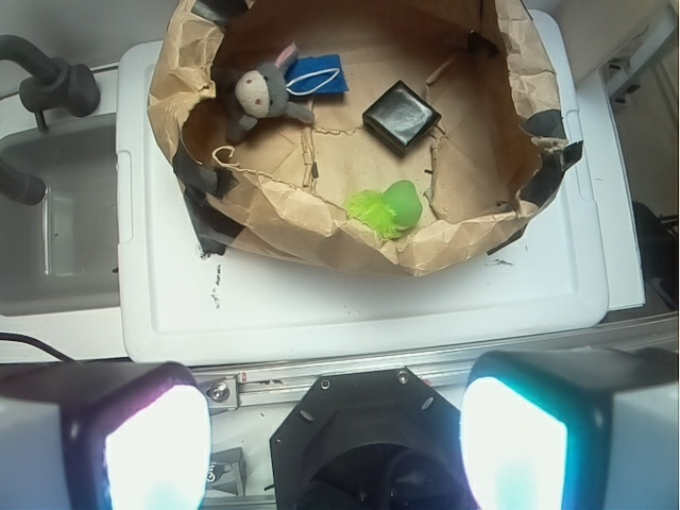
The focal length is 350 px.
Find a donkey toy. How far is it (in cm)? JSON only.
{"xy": [259, 95], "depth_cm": 25.7}
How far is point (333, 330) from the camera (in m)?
0.283
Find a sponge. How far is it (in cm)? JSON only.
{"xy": [315, 71], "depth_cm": 27.7}
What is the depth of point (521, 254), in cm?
28.6
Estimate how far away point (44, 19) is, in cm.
26.8
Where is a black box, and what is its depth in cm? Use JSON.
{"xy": [401, 117], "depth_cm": 27.7}
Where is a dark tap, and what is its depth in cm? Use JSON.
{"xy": [48, 84], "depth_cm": 27.7}
